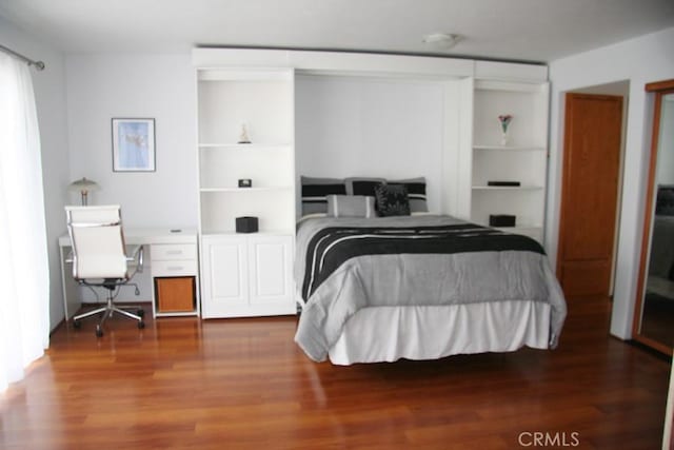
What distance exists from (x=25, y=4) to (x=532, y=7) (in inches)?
127

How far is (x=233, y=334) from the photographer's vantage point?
4082mm

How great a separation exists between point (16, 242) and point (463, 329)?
9.79 ft

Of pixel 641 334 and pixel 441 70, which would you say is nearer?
pixel 641 334

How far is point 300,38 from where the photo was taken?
4.10 m

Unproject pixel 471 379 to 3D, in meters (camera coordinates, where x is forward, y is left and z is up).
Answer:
(3.22, -0.85, -0.98)

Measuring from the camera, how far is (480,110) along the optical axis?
5168 millimetres

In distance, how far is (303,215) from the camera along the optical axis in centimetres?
480

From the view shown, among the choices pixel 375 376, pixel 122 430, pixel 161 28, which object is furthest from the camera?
pixel 161 28

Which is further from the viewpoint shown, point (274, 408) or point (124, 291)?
point (124, 291)

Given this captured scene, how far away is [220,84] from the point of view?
466cm

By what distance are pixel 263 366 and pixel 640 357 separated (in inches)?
104

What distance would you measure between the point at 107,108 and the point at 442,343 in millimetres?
3658

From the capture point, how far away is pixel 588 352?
12.1 feet

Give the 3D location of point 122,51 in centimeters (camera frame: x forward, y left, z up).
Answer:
(457, 193, 156)

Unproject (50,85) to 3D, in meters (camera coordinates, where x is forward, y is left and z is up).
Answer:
(4.27, 2.40, 1.16)

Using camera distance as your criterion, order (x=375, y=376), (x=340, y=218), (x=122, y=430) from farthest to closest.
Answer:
(x=340, y=218)
(x=375, y=376)
(x=122, y=430)

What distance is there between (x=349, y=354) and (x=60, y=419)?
5.23 ft

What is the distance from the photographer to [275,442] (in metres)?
2.49

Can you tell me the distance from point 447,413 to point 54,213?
350 centimetres

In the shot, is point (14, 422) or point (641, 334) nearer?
point (14, 422)

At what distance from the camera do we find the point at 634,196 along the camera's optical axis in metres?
3.88

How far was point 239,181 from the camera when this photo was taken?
462 centimetres
